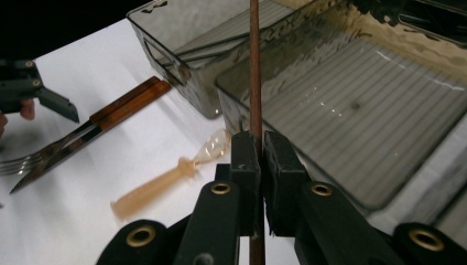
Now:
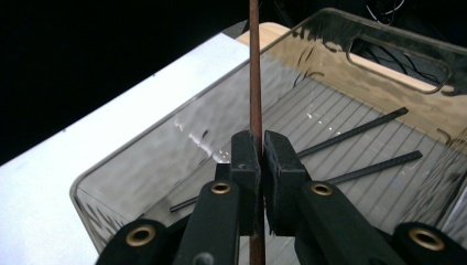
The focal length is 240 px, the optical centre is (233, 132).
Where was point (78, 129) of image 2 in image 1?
[117, 27]
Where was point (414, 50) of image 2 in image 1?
out of view
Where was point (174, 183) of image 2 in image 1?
[176, 47]
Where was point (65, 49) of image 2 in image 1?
out of view
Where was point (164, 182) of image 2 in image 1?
[171, 42]
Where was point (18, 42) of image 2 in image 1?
out of view
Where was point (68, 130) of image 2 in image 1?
[110, 27]
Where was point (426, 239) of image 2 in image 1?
on the gripper
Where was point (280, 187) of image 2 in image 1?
on the gripper
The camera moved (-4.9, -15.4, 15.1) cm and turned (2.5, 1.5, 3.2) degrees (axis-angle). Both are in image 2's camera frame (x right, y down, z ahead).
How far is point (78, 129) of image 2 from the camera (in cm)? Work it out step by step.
In image 1: (117, 27)
Lens distortion: small
Corrected for the turn = (117, 27) rotated by (-2.5, -1.5, -3.2) degrees = (106, 45)
Parallax in y = 45 − 129 = -84 px
Pixels from centre = 45 − 132 = -87 px
Depth = (focal length × move down − pixels from centre × move ahead) / parallax = (240 × (-15.4) − (-87) × 15.1) / (-84) = (-3696 − (-1313.7)) / (-84) = -2382.3 / (-84) = 28.4 cm
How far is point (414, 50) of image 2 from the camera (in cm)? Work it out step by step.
In image 1: out of view, so can't triangulate
Depth by eye ≈ 19.4 cm
